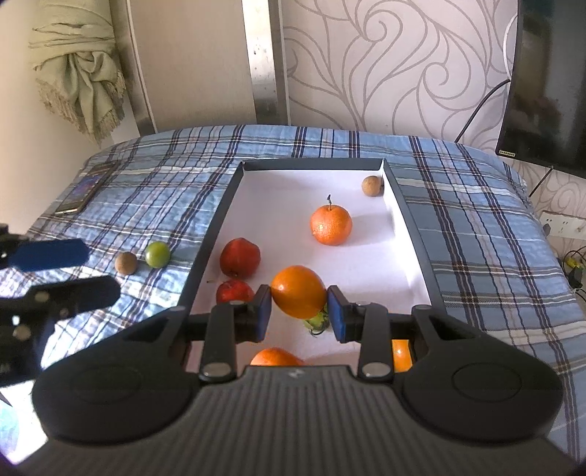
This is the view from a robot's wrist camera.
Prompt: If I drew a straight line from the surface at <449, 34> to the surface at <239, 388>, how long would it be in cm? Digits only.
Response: 59.7

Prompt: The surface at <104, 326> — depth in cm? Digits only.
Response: 19.1

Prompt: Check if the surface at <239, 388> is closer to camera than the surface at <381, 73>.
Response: Yes

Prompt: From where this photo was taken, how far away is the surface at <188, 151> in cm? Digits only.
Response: 43.0

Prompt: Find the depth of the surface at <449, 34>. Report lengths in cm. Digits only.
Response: 36.7

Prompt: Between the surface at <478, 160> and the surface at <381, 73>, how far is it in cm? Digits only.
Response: 25.6

